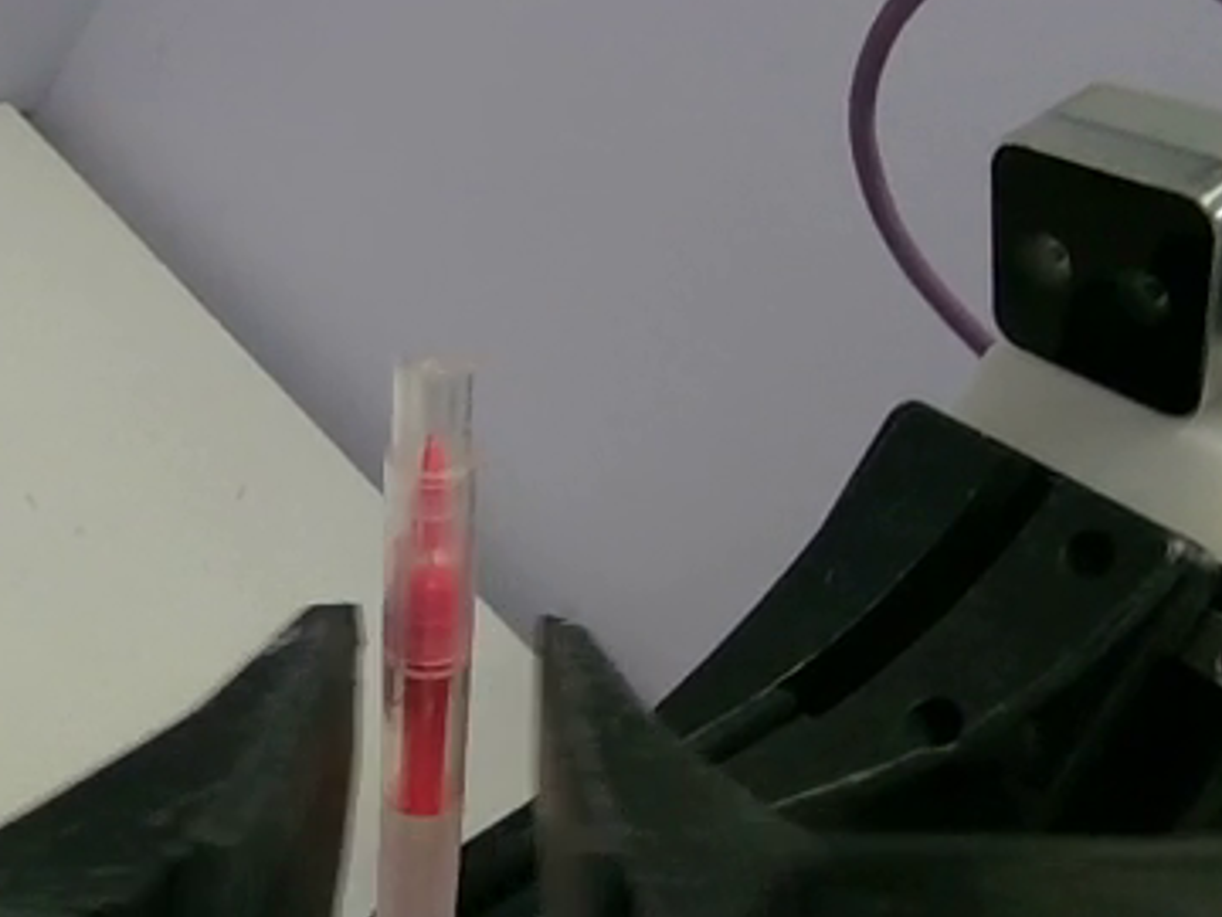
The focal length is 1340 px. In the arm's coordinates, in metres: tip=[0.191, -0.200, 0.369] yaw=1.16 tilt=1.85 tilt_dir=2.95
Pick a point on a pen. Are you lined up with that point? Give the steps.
Pen: pixel (419, 575)
Spot straight below the gripper: (437, 643)
Offset right in the image ~ -0.007 m
Offset up in the image ~ -0.001 m
Image right, in the arm's axes = (cos(yaw), sin(yaw)) = (cos(1.16), sin(1.16)) = (0.399, 0.917)
Image up, in the arm's axes = (-sin(yaw), cos(yaw)) = (-0.917, 0.399)
Move = offset right * image right + offset up * image up = -0.007 * (0.399, 0.917) + (-0.001) * (-0.917, 0.399) = (-0.002, -0.007) m
Goal = tip + move = (0.191, -0.200) + (-0.002, -0.007) = (0.189, -0.207) m
Length of the move = sqrt((-0.002)**2 + (-0.007)**2) = 0.007 m
Lined up (within 0.02 m)? 0.007 < 0.02, so yes
